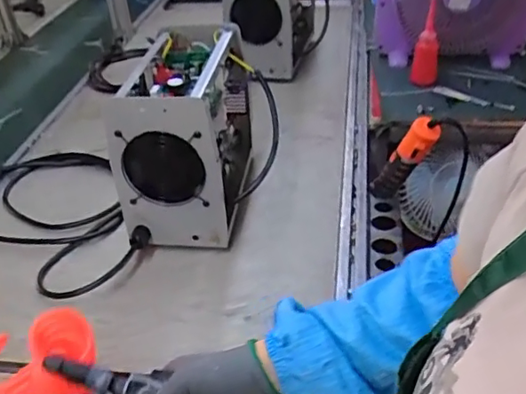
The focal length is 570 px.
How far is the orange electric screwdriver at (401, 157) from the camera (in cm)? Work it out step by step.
Opposite edges: (431, 117), (376, 197)
Actual size across the line of sight ≈ 15.0 cm
Apparent size = sqrt((431 - 376)^2 + (197 - 117)^2) = 97 px
Distance = focal length * actual size / apparent size = 570 * 15.0 / 97 = 88.1 cm
